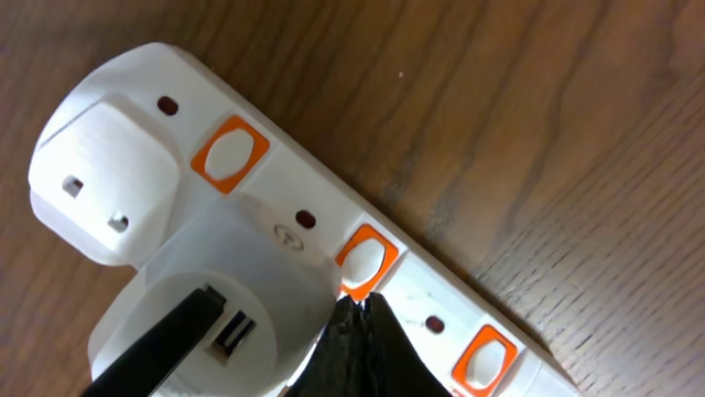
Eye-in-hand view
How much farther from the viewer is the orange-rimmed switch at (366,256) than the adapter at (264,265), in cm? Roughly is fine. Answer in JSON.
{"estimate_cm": 3}
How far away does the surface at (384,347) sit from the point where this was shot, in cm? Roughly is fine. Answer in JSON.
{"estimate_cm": 7}
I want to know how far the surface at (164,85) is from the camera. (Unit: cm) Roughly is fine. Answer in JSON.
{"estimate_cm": 11}
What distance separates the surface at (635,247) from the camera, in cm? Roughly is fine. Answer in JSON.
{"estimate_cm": 13}
